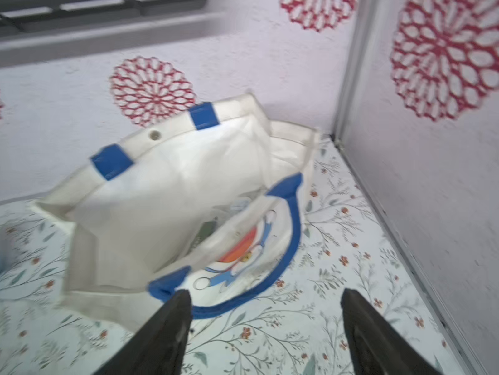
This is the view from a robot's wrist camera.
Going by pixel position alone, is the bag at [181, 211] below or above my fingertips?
In the photo, the bag at [181, 211] is above the fingertips.

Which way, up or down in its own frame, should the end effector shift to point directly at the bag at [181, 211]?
Go down.

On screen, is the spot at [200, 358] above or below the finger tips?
In the 2D image, the spot at [200, 358] is below the finger tips.

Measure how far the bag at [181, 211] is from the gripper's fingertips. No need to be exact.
I estimate 0.34 m.

